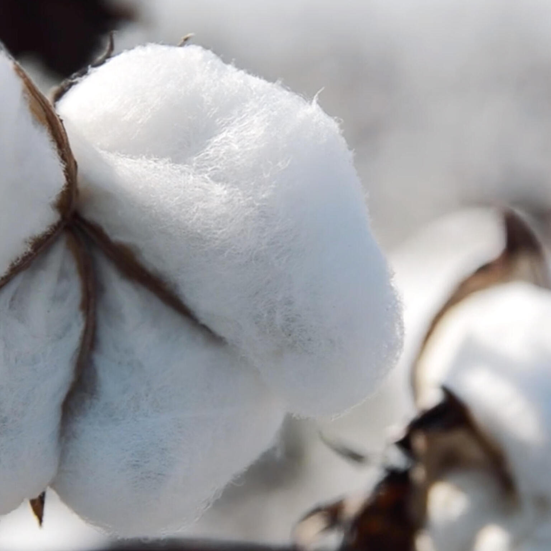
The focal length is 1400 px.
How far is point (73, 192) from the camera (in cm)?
14.7
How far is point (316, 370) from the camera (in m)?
0.153
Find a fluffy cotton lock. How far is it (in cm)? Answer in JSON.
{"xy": [240, 215], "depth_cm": 14.9}
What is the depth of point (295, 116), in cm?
15.2
